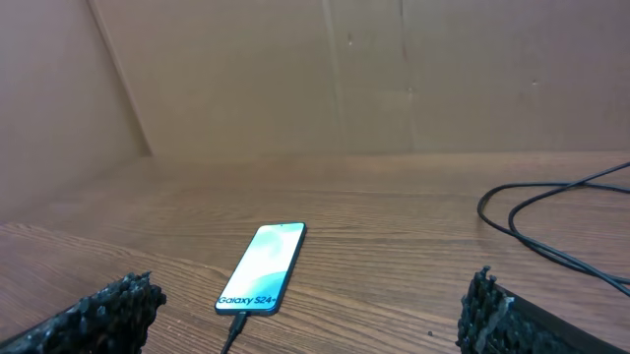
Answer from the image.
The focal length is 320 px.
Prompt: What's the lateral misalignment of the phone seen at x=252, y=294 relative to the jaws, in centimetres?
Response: Looks like 6.8 cm to the left.

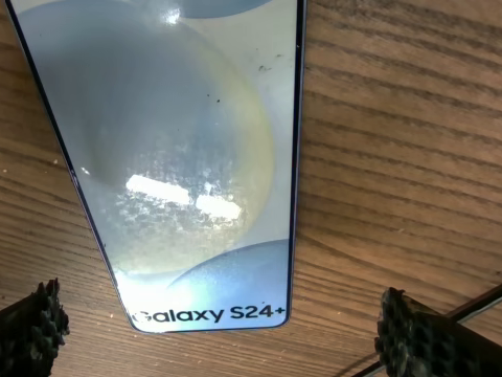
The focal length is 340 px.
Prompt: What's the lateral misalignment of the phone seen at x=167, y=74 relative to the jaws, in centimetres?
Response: Looks like 1.5 cm to the left.

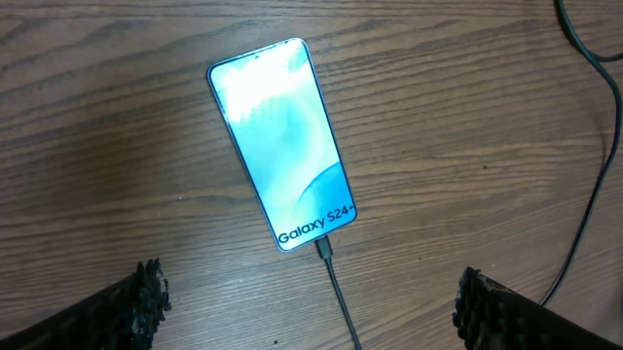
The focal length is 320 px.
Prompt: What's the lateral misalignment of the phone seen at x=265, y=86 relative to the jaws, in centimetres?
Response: Looks like 3.4 cm to the left.

